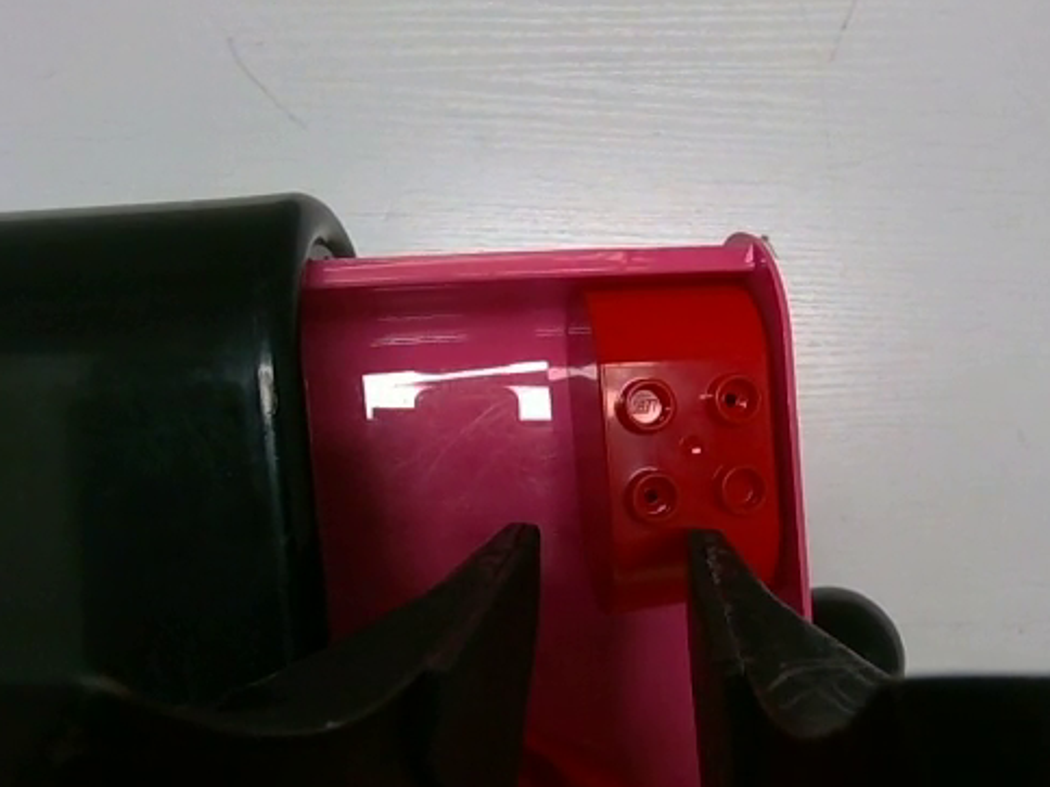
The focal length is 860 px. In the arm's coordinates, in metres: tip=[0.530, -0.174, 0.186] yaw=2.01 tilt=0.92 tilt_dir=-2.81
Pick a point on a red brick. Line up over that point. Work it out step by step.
Red brick: pixel (690, 432)
Spot straight below the gripper: (609, 545)
Gap right in the image ≈ 0.014 m
Gap up in the image ≈ 0.021 m
Image right, in the arm's axes = (cos(yaw), sin(yaw)) = (cos(2.01), sin(2.01)) = (-0.425, 0.905)
Image up, in the arm's axes = (-sin(yaw), cos(yaw)) = (-0.905, -0.425)
Move = gap right × image right + gap up × image up = 0.014 × (-0.425, 0.905) + 0.021 × (-0.905, -0.425) = (-0.025, 0.004) m
Target = tip + move = (0.530, -0.174) + (-0.025, 0.004) = (0.505, -0.170) m
Distance to move = √((-0.025)² + 0.004²) = 0.025 m
Already lined up (within 0.02 m)? 0.025 ≥ 0.02, so no
